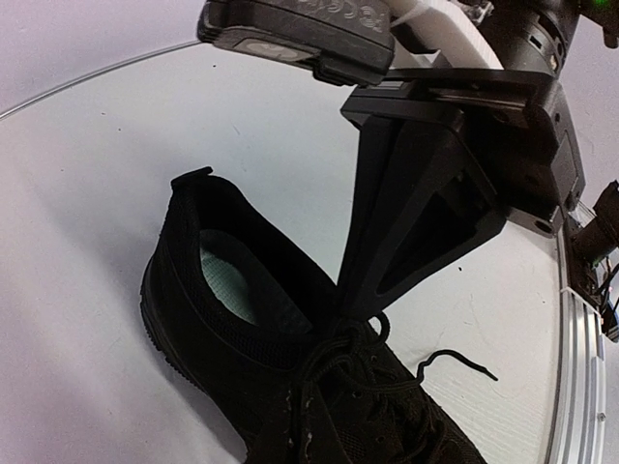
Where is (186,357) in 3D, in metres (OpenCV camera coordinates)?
(-0.057, 0.065, 0.149)

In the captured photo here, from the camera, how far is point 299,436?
0.066 meters

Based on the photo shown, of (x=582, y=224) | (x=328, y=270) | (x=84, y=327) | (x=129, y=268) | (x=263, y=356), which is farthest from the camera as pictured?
(x=582, y=224)

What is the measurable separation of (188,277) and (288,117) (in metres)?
0.326

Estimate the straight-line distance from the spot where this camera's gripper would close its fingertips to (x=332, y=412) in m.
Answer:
0.044

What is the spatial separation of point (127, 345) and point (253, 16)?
8.24 inches

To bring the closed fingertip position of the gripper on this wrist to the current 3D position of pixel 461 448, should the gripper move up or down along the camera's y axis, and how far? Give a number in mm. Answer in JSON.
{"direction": "down", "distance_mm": 68}

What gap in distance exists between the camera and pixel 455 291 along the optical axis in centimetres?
30.2

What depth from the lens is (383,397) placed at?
0.132m

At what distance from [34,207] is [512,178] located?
0.344 metres

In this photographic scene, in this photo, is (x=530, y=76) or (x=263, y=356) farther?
(x=263, y=356)

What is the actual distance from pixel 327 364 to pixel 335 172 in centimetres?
27.2

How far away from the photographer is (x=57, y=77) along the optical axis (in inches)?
14.18

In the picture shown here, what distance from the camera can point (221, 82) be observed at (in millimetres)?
436

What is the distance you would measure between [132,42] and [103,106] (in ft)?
0.624

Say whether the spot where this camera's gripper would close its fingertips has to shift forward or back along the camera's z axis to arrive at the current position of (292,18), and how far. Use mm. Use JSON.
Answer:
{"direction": "back", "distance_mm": 27}

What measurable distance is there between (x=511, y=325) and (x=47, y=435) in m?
0.417

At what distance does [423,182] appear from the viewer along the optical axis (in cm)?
10.4

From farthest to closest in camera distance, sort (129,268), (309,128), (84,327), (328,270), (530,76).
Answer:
(309,128)
(328,270)
(129,268)
(84,327)
(530,76)

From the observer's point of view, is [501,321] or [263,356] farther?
[501,321]

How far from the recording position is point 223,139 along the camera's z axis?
1.161ft

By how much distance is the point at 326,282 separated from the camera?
0.167 metres

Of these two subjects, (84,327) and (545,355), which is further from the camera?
(545,355)

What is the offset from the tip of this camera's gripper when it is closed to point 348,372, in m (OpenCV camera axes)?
(0.019, 0.009, 0.033)

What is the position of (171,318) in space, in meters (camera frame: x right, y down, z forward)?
(-0.064, 0.046, 0.150)

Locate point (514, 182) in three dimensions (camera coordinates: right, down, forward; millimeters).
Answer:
(82, -17, 108)

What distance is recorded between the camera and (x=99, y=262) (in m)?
0.222
